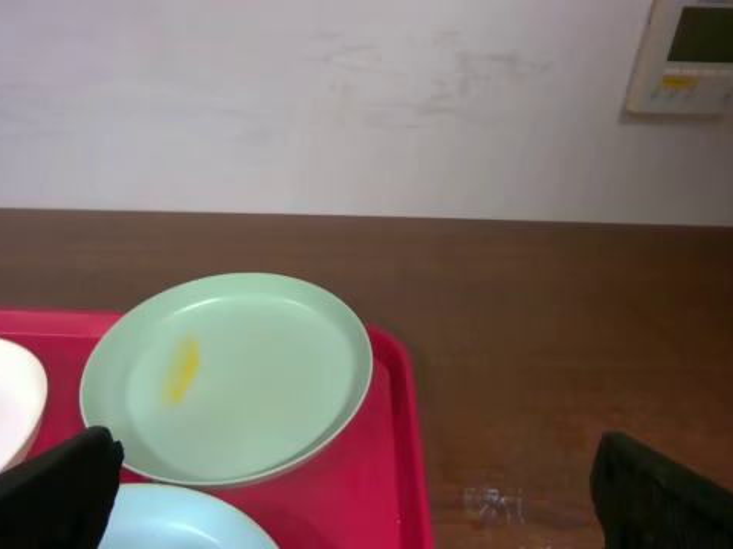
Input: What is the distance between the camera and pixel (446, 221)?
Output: 0.62 m
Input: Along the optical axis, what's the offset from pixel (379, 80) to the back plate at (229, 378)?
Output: -0.21 m
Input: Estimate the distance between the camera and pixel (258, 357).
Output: 0.36 m
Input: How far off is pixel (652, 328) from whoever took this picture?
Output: 0.44 m
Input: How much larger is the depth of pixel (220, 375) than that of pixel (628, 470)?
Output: 0.26 m
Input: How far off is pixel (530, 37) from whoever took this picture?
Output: 0.53 m
